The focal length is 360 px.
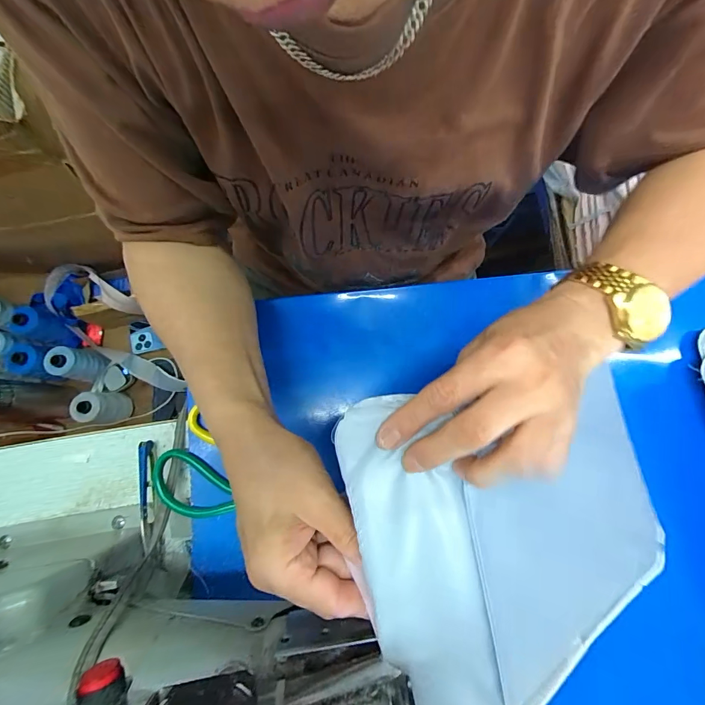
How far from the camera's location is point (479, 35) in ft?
0.590

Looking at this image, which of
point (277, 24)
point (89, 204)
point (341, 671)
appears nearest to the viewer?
point (277, 24)

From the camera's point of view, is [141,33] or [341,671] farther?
[341,671]

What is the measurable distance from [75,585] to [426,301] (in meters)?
0.418

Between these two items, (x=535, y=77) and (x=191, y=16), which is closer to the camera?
(x=191, y=16)

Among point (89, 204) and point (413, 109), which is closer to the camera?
point (413, 109)

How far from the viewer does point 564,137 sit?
10.30 inches

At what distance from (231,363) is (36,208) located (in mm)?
509

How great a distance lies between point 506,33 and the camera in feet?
0.591

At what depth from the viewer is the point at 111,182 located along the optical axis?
10.47 inches

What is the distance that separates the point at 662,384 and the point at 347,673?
493 mm

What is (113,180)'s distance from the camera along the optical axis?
265mm

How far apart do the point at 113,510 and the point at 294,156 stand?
15.57 inches

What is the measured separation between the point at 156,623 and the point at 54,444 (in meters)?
0.258

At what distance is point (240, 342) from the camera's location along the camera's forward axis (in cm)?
28.2

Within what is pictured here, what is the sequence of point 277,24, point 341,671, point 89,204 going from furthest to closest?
point 89,204
point 341,671
point 277,24

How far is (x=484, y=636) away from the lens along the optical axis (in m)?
0.221

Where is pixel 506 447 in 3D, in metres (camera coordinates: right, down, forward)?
(0.080, 0.050, 0.186)

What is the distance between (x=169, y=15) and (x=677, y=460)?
2.116 ft

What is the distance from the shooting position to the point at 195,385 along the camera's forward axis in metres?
0.258

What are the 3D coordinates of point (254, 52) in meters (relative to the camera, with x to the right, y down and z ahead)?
(-0.049, -0.148, 0.176)

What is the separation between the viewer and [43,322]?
74.0cm

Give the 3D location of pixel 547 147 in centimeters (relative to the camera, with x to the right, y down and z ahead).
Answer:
(14.6, -15.4, 26.8)
